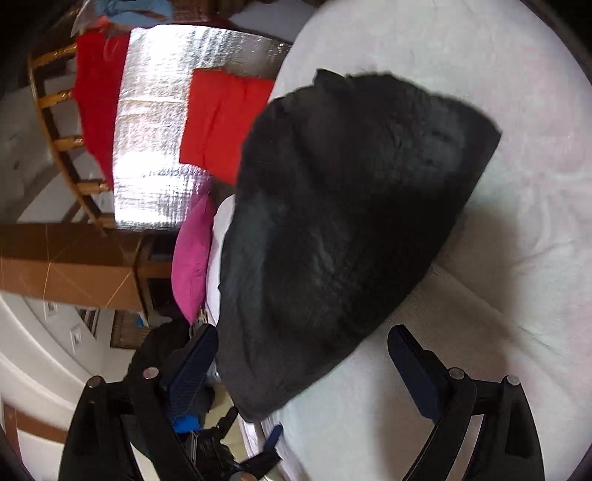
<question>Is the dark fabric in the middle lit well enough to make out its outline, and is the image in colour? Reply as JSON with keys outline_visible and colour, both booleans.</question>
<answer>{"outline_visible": true, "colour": true}</answer>
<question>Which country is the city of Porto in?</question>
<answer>Porto is in Portugal.</answer>
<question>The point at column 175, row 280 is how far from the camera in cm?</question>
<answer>about 70.8 centimetres</answer>
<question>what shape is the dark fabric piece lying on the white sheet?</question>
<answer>It's a rough elongated oblong with uneven, rounded edges.</answer>
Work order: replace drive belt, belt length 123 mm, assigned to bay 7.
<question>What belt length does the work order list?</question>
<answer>123 mm</answer>
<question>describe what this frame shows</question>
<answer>A black gripper is positioned over a dark piece of fabric on a white sheet, with red fabric, a shiny silver sheet and a pink cushion-like item behind it.</answer>
